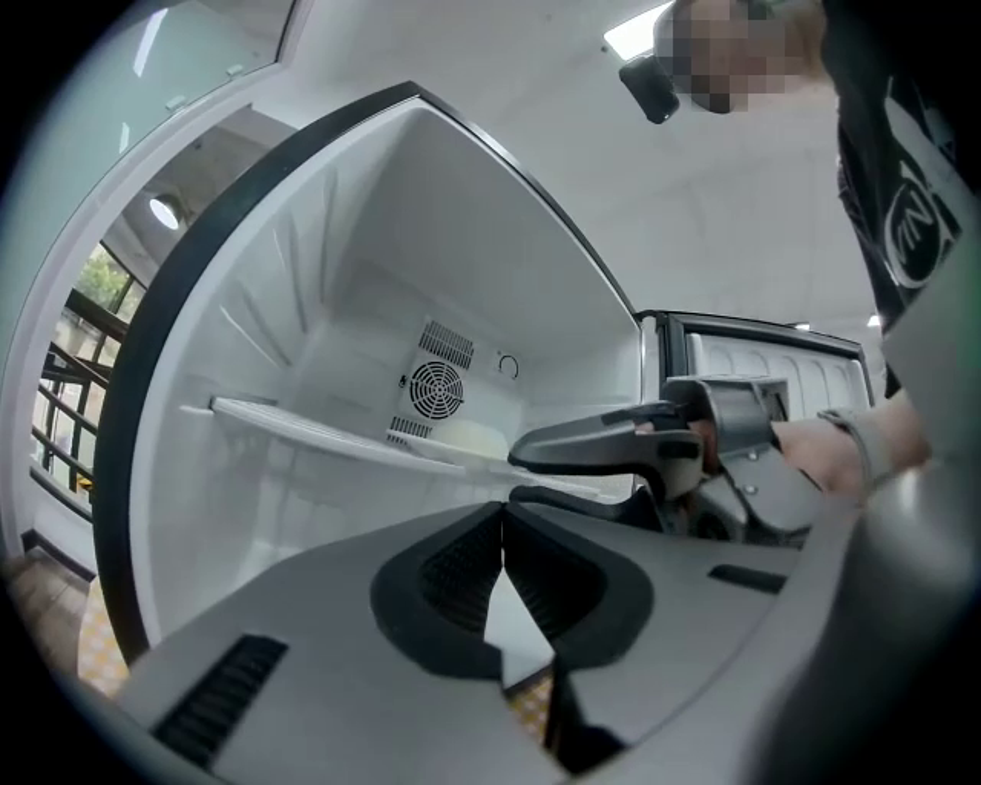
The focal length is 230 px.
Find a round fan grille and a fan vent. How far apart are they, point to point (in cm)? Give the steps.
Round fan grille: at (437, 385), depth ≈ 32.0 cm
Fan vent: at (440, 342), depth ≈ 32.9 cm
Offset in the image plane ≈ 6.3 cm
Depth offset = 32.9 - 32.0 = 0.9 cm
Distance = √(offset in the image plane² + depth offset²) = √(6.3² + 0.9²) = 6.4 cm
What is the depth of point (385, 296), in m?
0.281
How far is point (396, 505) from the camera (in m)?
0.271
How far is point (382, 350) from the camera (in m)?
0.275
